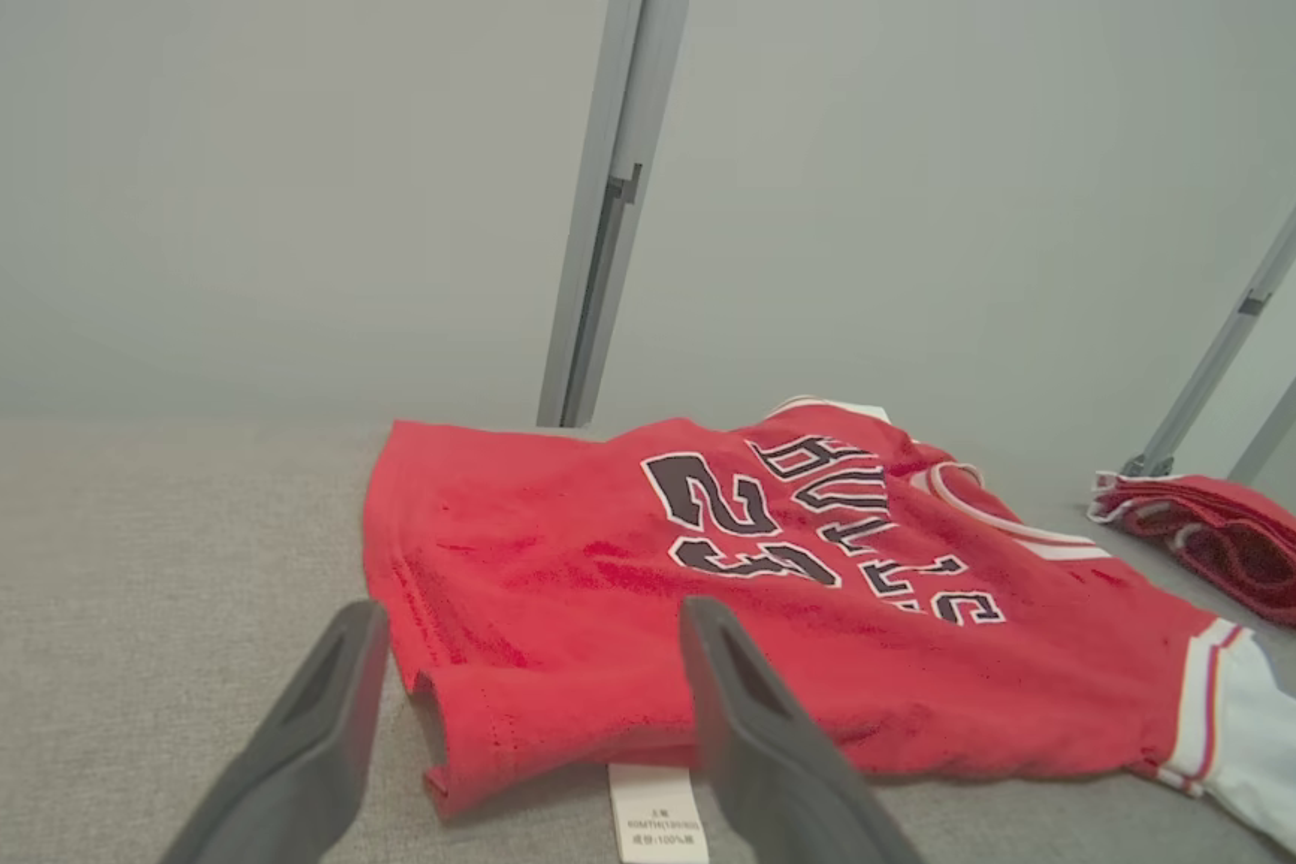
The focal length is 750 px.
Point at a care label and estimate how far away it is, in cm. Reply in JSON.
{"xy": [655, 807], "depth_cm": 21.2}
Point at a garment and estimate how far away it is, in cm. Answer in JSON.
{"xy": [981, 650], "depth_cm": 29.1}
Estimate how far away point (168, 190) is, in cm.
55.9
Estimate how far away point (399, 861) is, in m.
0.187
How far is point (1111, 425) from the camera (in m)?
1.065
